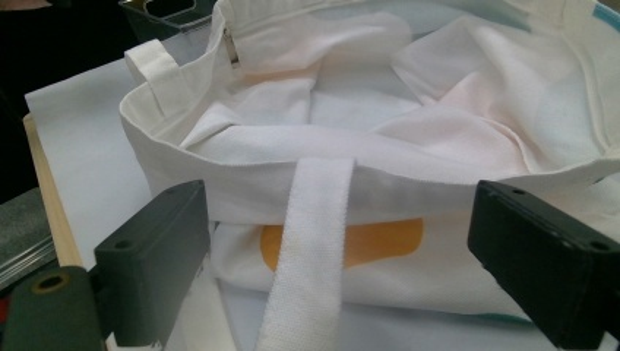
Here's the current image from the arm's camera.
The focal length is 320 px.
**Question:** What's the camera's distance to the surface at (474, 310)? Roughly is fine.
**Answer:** approximately 147 millimetres

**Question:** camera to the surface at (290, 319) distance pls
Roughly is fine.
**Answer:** approximately 97 millimetres

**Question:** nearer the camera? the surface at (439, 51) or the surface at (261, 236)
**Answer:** the surface at (261, 236)

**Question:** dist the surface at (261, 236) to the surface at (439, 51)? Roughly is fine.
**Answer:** approximately 218 millimetres

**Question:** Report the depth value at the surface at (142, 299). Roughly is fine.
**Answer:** approximately 63 millimetres

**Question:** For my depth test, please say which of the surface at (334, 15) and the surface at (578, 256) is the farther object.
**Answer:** the surface at (334, 15)

